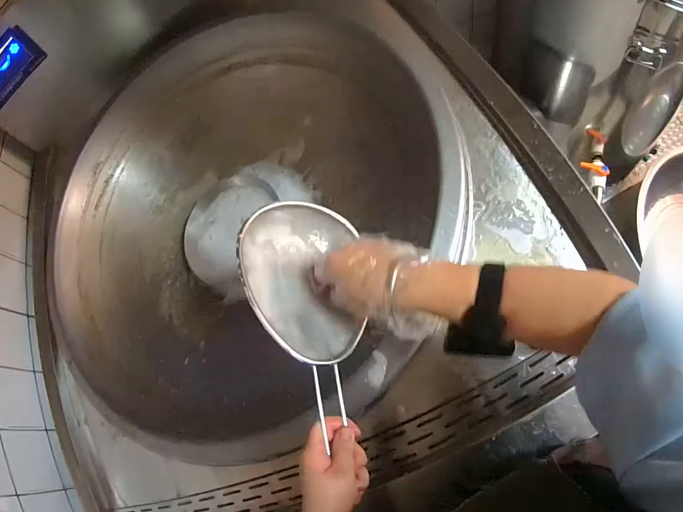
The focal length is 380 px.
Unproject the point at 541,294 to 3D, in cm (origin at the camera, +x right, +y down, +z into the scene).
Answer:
(15.9, 3.4, 27.6)

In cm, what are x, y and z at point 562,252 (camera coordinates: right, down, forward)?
(31.4, -0.1, 48.2)

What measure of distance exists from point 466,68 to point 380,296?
462 millimetres

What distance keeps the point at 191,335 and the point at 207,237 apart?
8.49 inches

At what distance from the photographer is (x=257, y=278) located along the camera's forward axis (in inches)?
15.76

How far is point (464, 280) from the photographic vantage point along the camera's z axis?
0.307 meters

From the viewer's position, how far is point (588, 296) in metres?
0.254

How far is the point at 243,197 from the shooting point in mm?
811

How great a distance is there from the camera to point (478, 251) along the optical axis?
51.6 centimetres

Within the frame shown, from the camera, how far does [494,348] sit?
13.38 inches

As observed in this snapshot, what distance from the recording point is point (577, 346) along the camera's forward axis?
25.0cm

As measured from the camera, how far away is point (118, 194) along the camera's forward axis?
0.818 metres

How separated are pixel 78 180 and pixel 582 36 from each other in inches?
49.59

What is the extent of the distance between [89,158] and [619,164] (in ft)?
5.066

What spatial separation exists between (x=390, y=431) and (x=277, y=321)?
0.243 metres

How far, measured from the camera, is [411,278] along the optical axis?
1.067 ft

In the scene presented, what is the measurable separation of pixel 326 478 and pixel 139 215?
77.1 cm

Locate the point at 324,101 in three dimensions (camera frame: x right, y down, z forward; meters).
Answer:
(-0.042, -0.322, 0.758)
